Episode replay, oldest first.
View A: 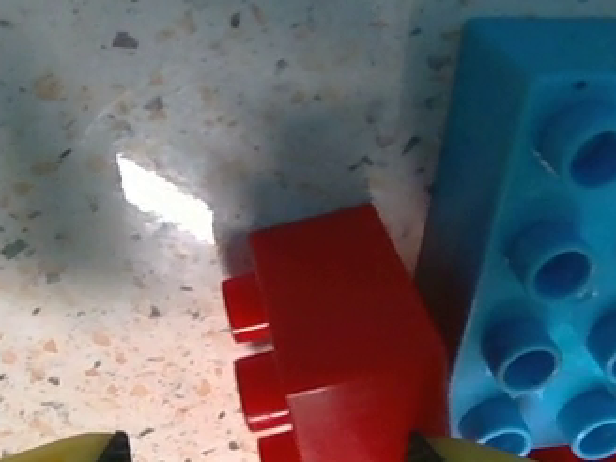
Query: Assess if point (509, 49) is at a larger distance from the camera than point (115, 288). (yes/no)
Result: No
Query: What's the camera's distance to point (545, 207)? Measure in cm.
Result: About 9 centimetres
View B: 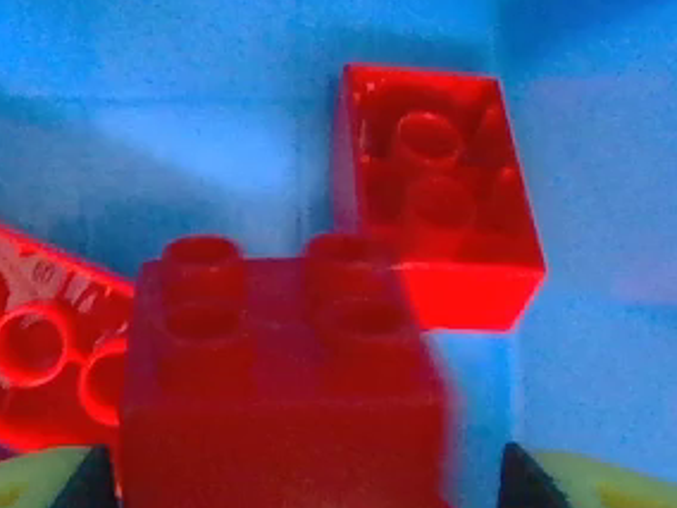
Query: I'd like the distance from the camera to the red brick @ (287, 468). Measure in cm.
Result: About 9 centimetres
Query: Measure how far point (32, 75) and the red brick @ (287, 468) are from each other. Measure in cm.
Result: About 11 centimetres
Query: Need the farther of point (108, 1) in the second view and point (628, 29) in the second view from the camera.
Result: Point (108, 1) in the second view
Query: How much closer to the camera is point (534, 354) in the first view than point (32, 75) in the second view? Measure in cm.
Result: 7 centimetres
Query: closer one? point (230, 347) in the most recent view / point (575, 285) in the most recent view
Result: Point (230, 347) in the most recent view
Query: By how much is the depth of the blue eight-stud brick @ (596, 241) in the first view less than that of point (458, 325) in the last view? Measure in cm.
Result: 7 centimetres
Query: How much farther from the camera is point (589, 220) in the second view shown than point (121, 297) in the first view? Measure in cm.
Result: 5 centimetres
